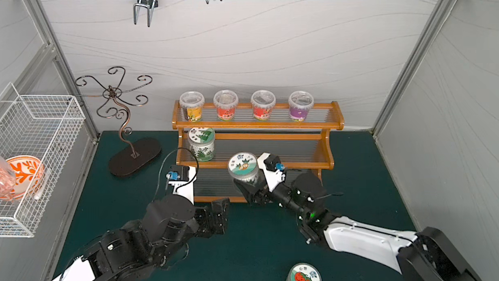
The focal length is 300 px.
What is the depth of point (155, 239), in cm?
46.0
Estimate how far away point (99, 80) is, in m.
0.941
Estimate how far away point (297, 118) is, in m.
0.862
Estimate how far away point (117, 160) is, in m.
1.127
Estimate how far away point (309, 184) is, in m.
0.658
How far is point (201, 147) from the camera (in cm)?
90.3
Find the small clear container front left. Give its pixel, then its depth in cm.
(263, 101), 83.9 cm
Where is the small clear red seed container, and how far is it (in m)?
(225, 101), 0.837 m
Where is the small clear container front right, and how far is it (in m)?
(300, 101), 0.842 m
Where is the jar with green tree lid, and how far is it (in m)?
(201, 139), 0.895 m
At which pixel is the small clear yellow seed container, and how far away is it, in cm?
(192, 102), 82.8 cm
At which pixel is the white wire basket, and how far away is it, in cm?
(12, 164), 67.6 cm
